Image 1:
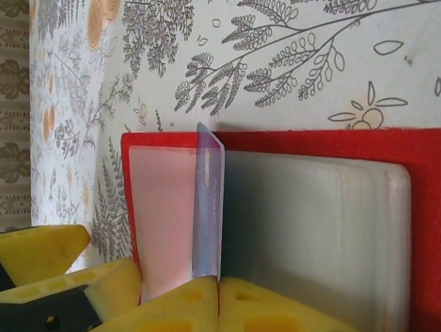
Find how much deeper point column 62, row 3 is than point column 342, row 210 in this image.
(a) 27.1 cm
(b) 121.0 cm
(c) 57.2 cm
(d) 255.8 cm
(a) 27.1 cm

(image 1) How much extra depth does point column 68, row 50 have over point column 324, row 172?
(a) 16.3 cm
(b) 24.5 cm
(b) 24.5 cm

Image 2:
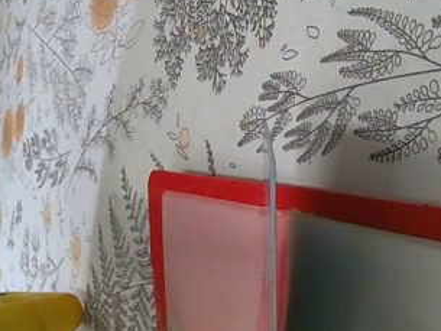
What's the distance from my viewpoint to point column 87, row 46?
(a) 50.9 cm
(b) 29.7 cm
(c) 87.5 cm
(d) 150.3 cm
(b) 29.7 cm

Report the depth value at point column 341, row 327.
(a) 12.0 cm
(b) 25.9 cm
(a) 12.0 cm

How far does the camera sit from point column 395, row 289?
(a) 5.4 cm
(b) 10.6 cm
(b) 10.6 cm

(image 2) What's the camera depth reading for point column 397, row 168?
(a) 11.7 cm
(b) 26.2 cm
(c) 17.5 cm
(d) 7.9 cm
(a) 11.7 cm

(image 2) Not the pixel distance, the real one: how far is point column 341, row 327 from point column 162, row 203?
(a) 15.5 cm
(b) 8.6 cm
(b) 8.6 cm

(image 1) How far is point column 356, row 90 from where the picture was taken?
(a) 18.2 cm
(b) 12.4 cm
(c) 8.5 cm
(c) 8.5 cm

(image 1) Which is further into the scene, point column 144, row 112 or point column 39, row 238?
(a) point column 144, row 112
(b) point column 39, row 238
(b) point column 39, row 238

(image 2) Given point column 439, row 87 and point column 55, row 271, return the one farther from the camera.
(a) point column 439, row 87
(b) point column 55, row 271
(b) point column 55, row 271

